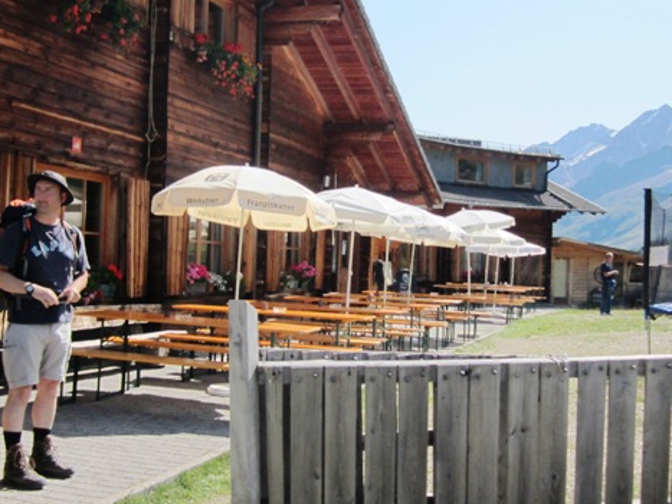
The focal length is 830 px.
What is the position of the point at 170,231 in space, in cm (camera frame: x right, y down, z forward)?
(-220, -28, 1102)

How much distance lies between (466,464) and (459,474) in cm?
5

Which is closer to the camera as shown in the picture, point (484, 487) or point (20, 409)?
point (484, 487)

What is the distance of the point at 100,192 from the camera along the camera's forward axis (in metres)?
10.2

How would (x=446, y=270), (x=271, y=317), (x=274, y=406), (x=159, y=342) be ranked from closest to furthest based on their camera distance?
(x=274, y=406)
(x=159, y=342)
(x=271, y=317)
(x=446, y=270)

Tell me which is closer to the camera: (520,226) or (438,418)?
(438,418)

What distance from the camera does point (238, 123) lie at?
1305 centimetres

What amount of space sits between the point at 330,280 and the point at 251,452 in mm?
13621

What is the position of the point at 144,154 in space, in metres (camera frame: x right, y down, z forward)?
(-2.50, -1.27, 10.87)

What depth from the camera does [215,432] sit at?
653 cm

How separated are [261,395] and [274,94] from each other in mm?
11311

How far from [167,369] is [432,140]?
2337 centimetres

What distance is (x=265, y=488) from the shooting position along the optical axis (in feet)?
11.5

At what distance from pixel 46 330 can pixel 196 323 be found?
11.8 ft

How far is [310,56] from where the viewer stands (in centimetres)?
1505

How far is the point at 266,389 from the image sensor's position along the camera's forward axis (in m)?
3.45

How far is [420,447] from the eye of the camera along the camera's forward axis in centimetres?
348

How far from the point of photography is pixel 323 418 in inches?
136

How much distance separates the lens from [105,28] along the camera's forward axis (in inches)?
386

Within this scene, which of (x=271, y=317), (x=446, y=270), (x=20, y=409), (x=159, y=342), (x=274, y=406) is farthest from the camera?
(x=446, y=270)

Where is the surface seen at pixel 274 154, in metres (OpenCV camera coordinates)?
(-1.06, -1.67, 14.28)

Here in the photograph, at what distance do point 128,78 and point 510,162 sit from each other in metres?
25.6

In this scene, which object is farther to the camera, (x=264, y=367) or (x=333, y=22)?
(x=333, y=22)
